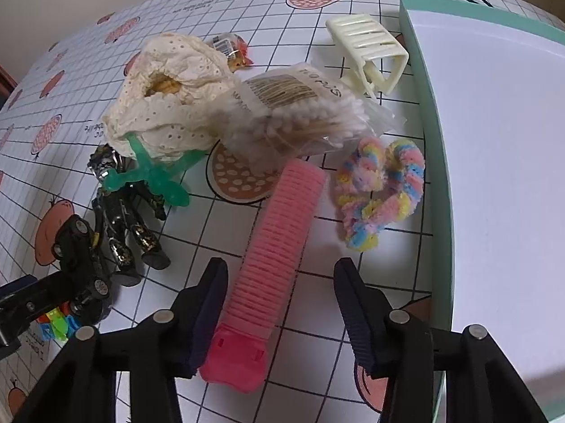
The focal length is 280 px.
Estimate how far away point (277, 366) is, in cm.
11.2
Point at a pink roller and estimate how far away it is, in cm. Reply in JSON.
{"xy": [236, 362], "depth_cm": 9.2}
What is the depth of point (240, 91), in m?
0.141
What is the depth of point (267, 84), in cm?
13.8
